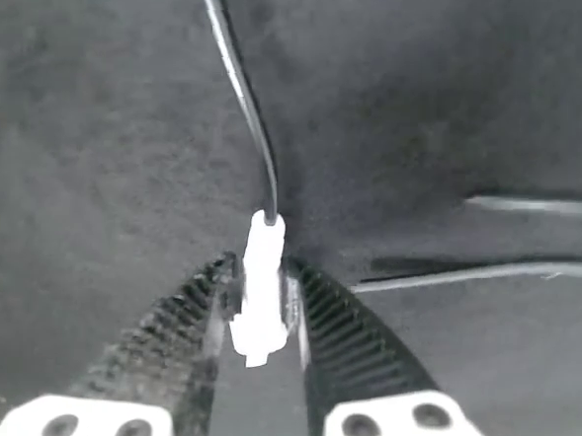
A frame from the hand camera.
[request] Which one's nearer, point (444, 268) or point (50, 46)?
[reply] Point (50, 46).
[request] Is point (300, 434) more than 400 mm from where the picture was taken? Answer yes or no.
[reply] No.
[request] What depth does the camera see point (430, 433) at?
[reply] 74 mm.
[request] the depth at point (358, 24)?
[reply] 91 mm.
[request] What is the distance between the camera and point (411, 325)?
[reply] 162 mm.
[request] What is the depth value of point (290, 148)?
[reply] 111 mm.
